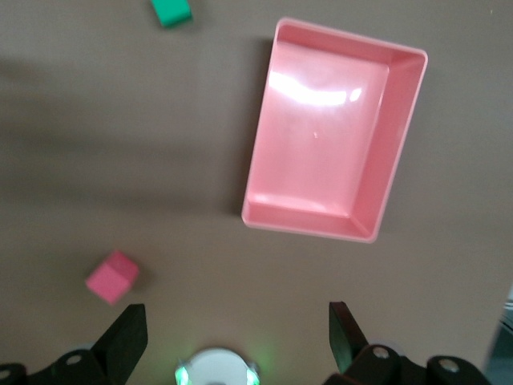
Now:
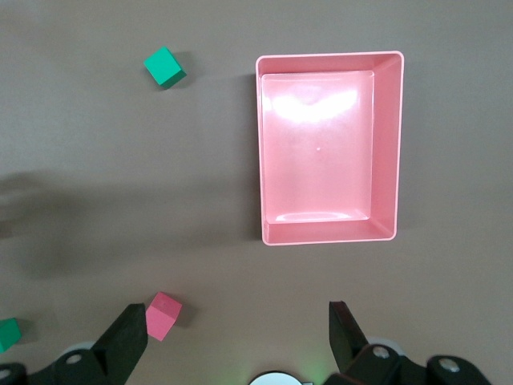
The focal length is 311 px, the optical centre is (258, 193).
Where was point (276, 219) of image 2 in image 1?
[259, 198]
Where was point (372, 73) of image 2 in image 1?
[387, 69]
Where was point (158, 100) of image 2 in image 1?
[155, 40]
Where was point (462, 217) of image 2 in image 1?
[434, 232]
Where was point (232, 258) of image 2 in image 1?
[202, 229]
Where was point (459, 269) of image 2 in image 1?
[418, 280]
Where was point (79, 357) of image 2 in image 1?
on the gripper
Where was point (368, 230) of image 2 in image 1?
[347, 228]
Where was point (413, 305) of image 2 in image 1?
[368, 305]
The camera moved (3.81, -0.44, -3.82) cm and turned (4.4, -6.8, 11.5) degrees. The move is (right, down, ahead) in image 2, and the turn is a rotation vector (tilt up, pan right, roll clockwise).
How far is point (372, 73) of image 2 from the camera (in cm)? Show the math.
In image 1: (387, 69)
Lens distortion: small
Without the rotation = (387, 69) rotated by (-4.4, 6.8, -11.5) degrees = (401, 63)
Shift in x = 401 - 372 = 29 px
Pixels from centre = 401 - 258 = 143 px
Depth = (focal length * move right - pixels from centre * move ahead) / shift = (311 * 3.81 - 143 * (-3.82)) / 29 = (1184.91 - (-546.26)) / 29 = 1731.17 / 29 = 59.7 cm
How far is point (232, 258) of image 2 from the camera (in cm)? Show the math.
In image 1: (202, 229)
Lens distortion: small
Without the rotation = (202, 229) rotated by (-4.4, 6.8, -11.5) degrees = (249, 260)
Shift in x = 249 - 232 = 17 px
Pixels from centre = 249 - 258 = -9 px
Depth = (focal length * move right - pixels from centre * move ahead) / shift = (311 * 3.81 - (-9) * (-3.82)) / 17 = (1184.91 - 34.38) / 17 = 1150.53 / 17 = 67.7 cm
